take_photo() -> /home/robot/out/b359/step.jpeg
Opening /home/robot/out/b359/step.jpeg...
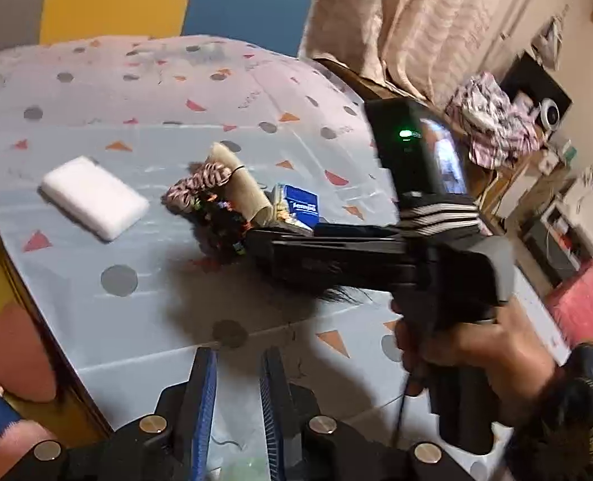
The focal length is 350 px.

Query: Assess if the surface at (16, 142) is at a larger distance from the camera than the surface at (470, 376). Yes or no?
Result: yes
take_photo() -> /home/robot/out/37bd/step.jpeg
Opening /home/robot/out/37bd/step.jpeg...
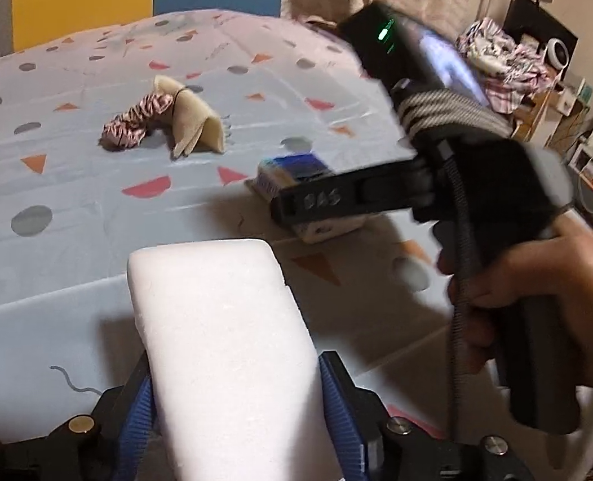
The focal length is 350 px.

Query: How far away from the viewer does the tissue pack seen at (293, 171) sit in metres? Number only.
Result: 0.24
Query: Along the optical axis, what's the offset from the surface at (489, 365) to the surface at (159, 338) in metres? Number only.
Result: -0.09
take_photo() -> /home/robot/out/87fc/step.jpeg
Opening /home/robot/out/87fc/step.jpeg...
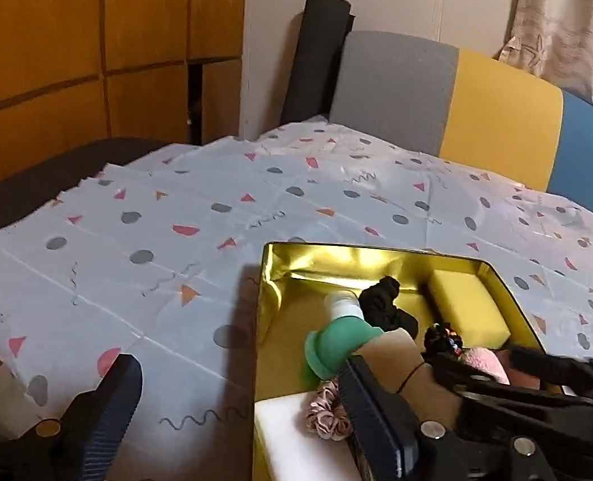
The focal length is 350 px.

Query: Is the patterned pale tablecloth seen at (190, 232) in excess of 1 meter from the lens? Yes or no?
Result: no
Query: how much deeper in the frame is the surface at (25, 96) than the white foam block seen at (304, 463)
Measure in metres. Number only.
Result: 0.37
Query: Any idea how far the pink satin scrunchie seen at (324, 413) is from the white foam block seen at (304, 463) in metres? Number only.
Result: 0.04
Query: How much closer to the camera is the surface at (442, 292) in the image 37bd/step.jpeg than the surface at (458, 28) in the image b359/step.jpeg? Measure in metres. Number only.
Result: 0.96
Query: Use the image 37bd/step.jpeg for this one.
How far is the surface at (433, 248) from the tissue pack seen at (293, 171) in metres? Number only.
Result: 0.13
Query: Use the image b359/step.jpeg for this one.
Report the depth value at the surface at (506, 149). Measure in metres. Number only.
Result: 1.50
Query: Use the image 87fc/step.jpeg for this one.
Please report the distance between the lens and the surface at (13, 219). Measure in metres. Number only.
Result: 0.42
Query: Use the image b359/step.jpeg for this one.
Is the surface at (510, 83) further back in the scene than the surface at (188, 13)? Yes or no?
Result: yes
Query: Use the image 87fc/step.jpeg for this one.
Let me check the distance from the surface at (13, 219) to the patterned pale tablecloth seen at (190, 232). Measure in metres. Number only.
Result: 0.31
